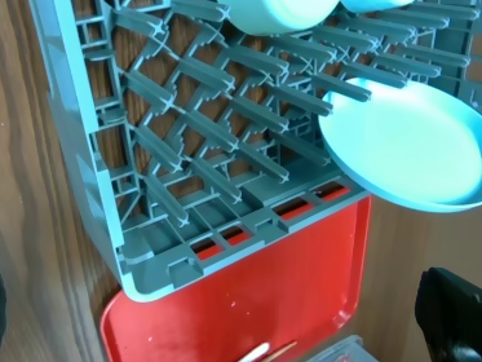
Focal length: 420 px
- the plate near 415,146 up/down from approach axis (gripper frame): Down: 11.8 centimeters.
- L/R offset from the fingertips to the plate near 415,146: Right: 20.8 centimeters.
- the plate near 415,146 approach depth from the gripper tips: 31.0 centimeters.
